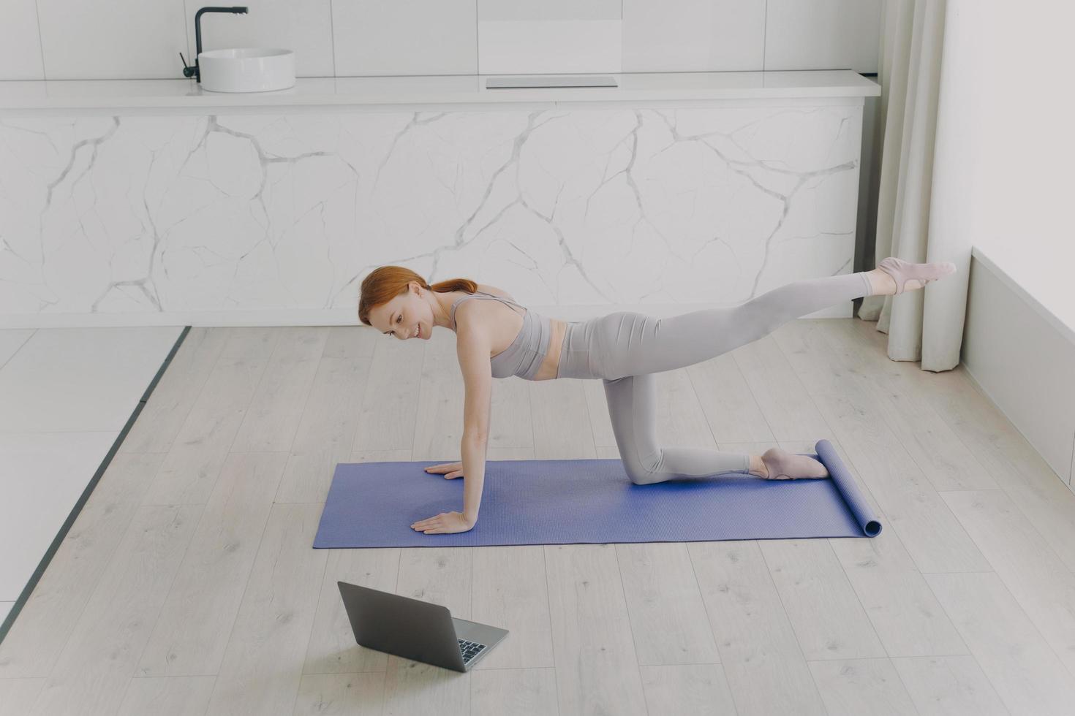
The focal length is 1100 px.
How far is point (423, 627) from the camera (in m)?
2.283
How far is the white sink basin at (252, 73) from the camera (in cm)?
388.7
